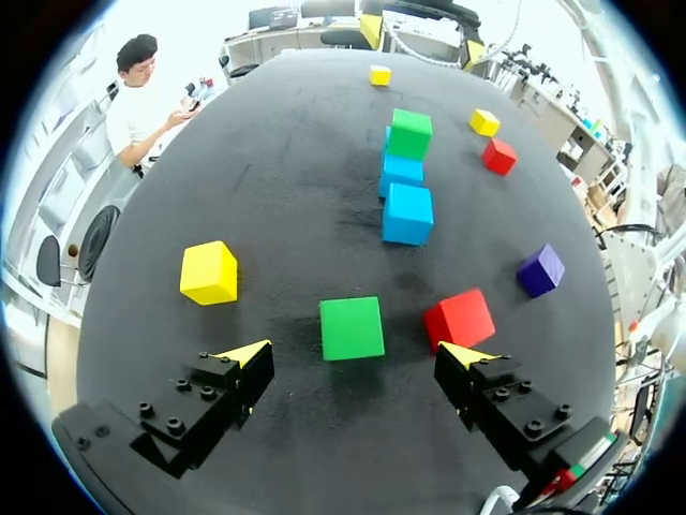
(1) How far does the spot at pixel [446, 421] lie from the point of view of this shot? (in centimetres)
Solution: 11.1
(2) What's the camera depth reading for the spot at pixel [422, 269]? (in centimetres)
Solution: 15.8
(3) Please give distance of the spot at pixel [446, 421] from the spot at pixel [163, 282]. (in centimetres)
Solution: 23.6
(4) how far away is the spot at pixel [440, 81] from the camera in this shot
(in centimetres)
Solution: 35.6
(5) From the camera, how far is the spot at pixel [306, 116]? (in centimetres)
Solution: 24.0
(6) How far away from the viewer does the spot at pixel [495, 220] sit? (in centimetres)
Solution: 18.4
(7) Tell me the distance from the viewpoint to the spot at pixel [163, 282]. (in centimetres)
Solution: 13.8
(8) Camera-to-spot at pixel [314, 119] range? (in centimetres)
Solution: 23.6
